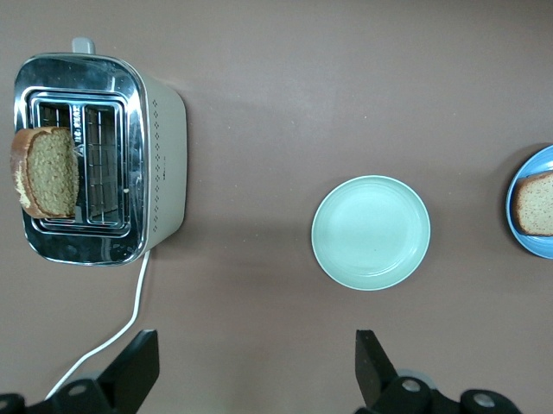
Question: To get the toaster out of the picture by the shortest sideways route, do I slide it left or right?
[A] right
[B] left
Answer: B

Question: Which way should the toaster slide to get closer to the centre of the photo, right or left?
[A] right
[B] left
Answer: A

